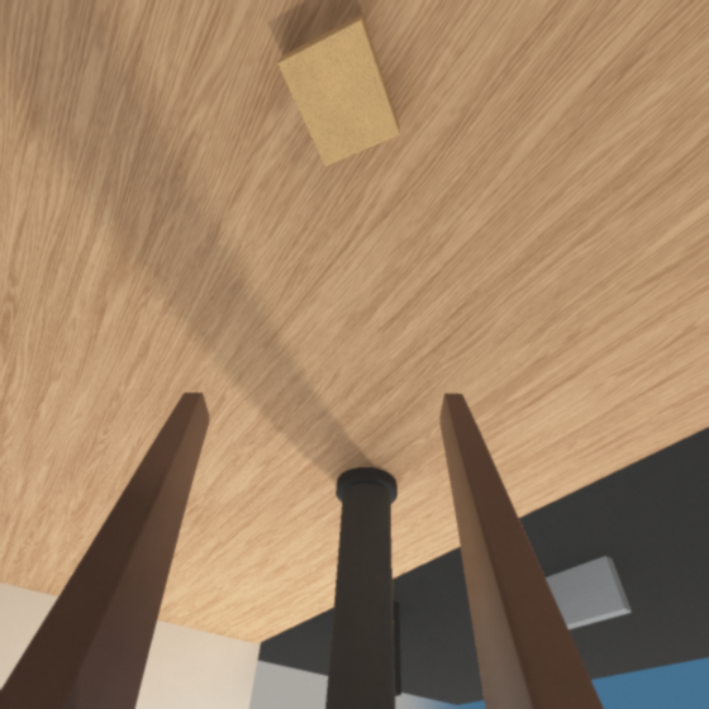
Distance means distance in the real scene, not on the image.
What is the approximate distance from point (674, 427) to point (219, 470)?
602mm

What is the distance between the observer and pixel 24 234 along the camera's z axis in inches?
16.04

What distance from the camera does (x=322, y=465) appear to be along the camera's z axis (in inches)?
25.04

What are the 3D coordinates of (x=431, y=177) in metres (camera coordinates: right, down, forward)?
(0.061, -0.140, 0.355)

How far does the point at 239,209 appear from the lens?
38.1cm

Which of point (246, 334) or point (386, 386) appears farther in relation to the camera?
point (386, 386)

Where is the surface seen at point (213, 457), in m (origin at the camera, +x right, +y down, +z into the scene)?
(-0.200, 0.146, 0.636)

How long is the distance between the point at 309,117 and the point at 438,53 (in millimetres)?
95

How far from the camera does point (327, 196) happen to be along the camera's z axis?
370mm

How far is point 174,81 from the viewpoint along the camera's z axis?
0.318m

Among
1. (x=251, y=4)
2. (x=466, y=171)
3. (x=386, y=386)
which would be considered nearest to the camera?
(x=251, y=4)

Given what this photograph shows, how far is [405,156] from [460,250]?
3.78 inches

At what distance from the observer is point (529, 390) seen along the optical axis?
1.683 feet

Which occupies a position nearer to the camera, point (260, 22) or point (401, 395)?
point (260, 22)

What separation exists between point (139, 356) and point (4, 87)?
0.266 metres

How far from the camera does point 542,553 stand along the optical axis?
240.1 cm

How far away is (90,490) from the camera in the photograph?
71.6 centimetres

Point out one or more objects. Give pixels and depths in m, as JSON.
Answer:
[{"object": "box", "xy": [341, 91], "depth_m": 0.295}]
